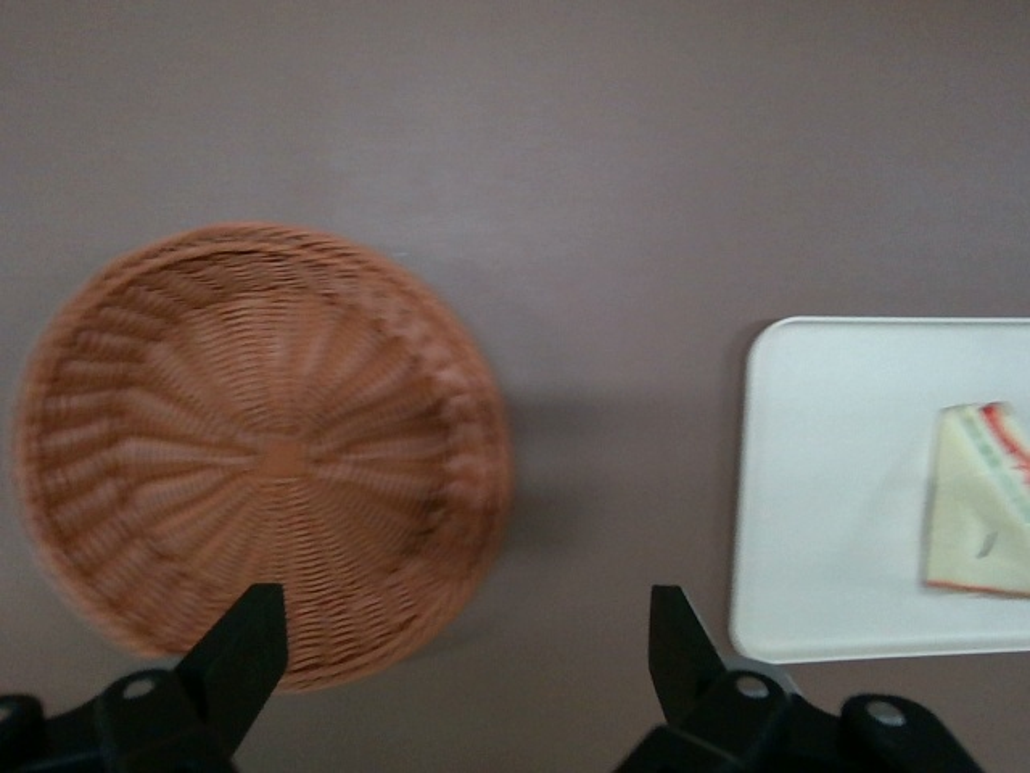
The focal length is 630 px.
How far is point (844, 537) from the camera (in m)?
0.477
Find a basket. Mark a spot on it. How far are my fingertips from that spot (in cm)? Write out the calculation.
Where the fingertips would meet: at (473, 595), depth ~ 16.3 cm
Basket: at (255, 406), depth ~ 41.0 cm
Ahead = object depth - fingertip depth = 41.0 - 16.3 = 24.7 cm
Right of the fingertips ~ -16.2 cm
Down from the fingertips ~ -4.5 cm
Total distance = sqrt(ahead**2 + right**2 + down**2) = sqrt(24.7**2 + (-16.2)**2 + (-4.5)**2) = 29.9 cm
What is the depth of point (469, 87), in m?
0.407
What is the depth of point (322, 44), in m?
0.395
